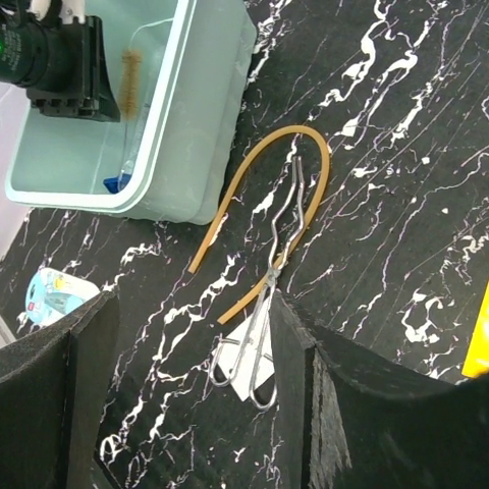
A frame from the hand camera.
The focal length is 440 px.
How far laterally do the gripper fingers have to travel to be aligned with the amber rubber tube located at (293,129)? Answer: Right 94 mm.
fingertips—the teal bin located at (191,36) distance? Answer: Approximately 312 mm.
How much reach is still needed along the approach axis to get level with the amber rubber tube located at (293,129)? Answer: Approximately 304 mm.
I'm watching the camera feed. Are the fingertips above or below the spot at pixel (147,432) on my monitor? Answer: Above.
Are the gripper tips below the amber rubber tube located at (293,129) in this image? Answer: Yes.
